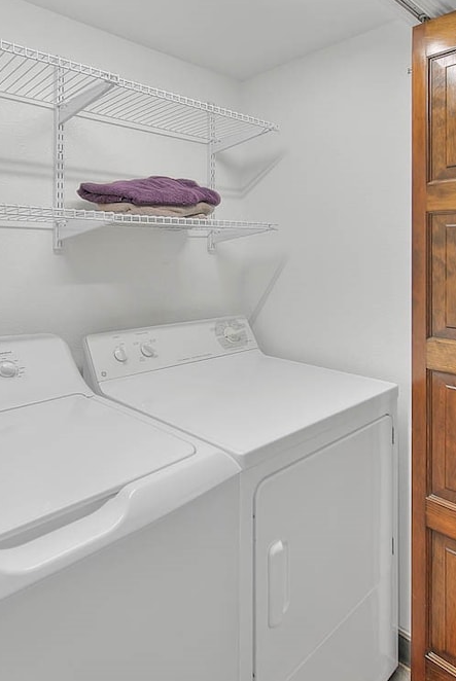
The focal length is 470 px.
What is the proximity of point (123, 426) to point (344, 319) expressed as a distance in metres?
1.11

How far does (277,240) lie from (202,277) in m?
0.40

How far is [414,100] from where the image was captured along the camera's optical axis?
60.2 inches

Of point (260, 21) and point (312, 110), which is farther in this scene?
point (312, 110)

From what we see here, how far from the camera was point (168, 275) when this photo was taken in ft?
6.67

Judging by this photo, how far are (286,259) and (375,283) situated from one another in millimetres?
443

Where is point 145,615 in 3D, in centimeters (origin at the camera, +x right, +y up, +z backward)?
(-17, -55, -100)

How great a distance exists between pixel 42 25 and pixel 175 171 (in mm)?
743

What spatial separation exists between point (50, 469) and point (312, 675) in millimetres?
1050

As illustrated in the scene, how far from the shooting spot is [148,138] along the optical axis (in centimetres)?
188

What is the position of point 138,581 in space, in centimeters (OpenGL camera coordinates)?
(-18, -47, -98)

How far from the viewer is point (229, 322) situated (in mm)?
2158

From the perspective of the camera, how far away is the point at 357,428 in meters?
1.58

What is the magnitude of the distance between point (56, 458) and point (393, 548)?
134 centimetres

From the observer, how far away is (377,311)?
1.90 meters

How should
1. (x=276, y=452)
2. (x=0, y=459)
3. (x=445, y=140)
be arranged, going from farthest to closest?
1. (x=445, y=140)
2. (x=276, y=452)
3. (x=0, y=459)

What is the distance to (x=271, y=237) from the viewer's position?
2226 mm

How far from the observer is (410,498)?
6.03ft

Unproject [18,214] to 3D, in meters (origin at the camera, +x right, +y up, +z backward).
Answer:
(-0.69, 0.42, -1.46)

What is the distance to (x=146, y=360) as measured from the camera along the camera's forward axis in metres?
1.75

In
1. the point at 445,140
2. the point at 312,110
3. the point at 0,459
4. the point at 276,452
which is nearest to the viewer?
the point at 0,459

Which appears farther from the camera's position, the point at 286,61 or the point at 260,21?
the point at 286,61

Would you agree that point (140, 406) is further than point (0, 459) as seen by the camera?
Yes
